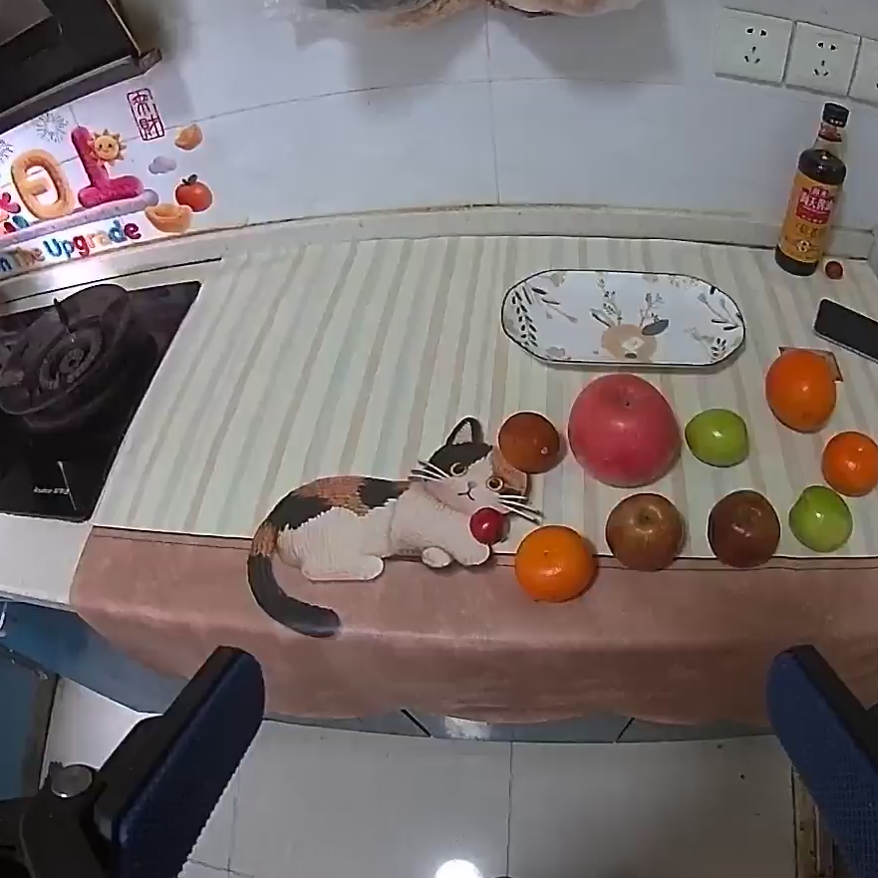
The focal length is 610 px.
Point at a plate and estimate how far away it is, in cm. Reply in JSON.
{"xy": [720, 347], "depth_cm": 65.1}
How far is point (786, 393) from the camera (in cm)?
56.9
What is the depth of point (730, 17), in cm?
51.7
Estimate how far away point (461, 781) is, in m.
1.102
